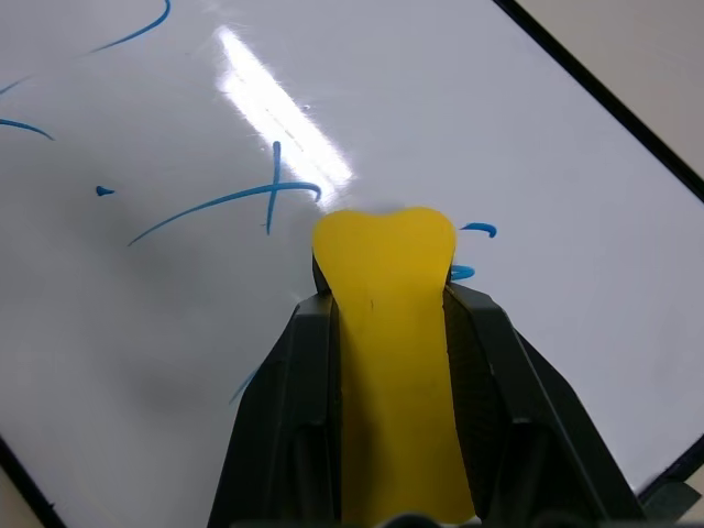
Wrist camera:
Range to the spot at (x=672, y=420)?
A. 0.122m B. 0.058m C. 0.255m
A
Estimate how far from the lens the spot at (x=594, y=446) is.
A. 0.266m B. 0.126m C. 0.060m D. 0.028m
C
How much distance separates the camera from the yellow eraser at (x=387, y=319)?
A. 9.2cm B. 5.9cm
A
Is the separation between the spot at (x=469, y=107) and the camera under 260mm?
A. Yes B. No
A
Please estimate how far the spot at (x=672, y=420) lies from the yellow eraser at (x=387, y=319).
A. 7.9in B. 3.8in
B
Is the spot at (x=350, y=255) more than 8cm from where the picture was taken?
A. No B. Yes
B
